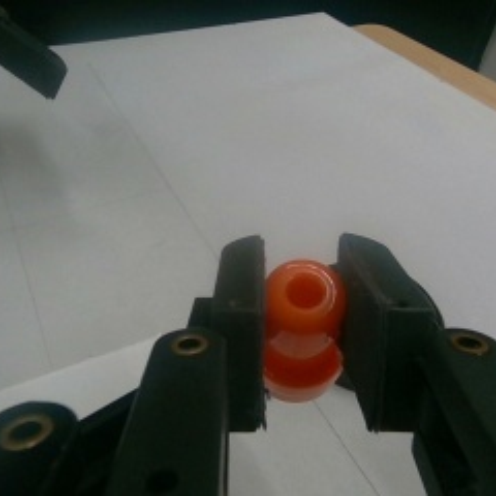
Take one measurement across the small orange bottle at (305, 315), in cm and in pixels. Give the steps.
Real size ~ 3.1 cm
Opposite edges: (302, 400), (307, 261)
Apparent size = sqrt((307 - 302)**2 + (400 - 261)**2) = 139 px
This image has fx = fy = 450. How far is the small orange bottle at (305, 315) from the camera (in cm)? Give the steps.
Depth = focal length * real size / apparent size = 450 * 3.1 / 139 = 10.0 cm
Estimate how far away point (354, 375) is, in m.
0.089
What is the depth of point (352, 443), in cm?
17.6
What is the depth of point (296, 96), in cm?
38.1
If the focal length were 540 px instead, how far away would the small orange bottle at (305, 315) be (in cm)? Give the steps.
Depth = focal length * real size / apparent size = 540 * 3.1 / 139 = 12.0 cm
